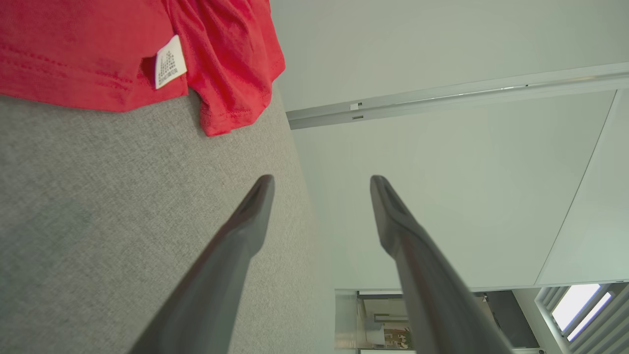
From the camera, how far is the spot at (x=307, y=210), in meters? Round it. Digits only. 0.48
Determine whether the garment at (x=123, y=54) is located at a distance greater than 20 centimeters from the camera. no
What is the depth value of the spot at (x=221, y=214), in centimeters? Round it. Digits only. 22
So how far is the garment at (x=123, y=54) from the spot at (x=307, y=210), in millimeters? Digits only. 395
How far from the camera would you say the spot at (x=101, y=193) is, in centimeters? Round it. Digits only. 13
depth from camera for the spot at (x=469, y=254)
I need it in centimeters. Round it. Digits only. 103
